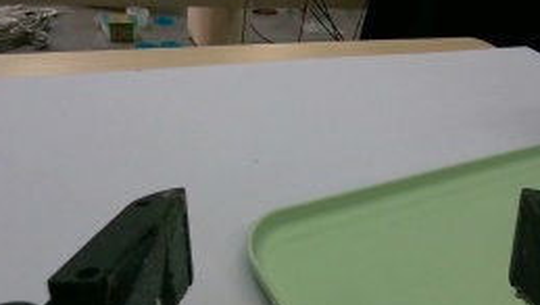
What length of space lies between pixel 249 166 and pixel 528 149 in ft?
0.821

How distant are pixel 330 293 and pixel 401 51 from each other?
496mm

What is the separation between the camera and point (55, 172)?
29.2 cm

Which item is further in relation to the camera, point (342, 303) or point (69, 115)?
point (69, 115)

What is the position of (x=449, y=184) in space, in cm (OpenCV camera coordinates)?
(13.8, 2.5, 33.4)

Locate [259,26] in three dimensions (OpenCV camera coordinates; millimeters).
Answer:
(-43, -607, 2252)

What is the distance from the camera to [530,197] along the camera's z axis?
8.8 cm

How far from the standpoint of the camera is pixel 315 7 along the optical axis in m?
1.786

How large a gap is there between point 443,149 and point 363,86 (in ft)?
0.409

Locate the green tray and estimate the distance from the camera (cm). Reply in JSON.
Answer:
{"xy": [459, 278], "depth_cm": 25.3}

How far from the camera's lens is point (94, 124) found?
13.53 inches

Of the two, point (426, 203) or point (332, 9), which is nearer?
point (426, 203)

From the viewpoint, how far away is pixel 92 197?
10.90 inches

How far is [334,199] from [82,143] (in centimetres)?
17.5

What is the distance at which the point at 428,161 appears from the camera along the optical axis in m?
0.364

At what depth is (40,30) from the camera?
1.980 metres

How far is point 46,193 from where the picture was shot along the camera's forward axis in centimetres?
27.5
